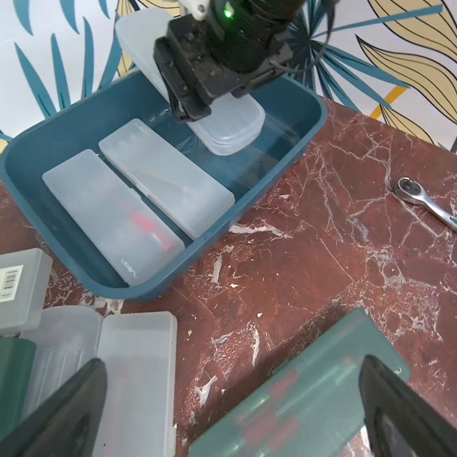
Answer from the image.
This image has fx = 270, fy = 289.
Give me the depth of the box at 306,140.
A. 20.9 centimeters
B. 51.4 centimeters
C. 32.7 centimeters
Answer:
C
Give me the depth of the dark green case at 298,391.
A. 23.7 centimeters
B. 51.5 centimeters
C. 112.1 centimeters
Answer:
A
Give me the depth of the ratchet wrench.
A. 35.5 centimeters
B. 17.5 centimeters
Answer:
A
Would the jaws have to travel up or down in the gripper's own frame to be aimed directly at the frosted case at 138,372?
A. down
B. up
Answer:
A
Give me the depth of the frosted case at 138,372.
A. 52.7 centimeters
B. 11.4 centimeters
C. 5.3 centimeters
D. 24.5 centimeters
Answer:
D
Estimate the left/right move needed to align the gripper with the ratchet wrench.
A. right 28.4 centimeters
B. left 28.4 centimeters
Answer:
A
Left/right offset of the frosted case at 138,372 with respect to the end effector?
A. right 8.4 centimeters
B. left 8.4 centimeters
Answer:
B
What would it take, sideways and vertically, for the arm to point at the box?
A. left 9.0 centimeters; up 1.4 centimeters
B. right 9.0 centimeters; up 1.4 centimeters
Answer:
B
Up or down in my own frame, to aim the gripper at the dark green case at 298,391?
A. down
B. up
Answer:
A
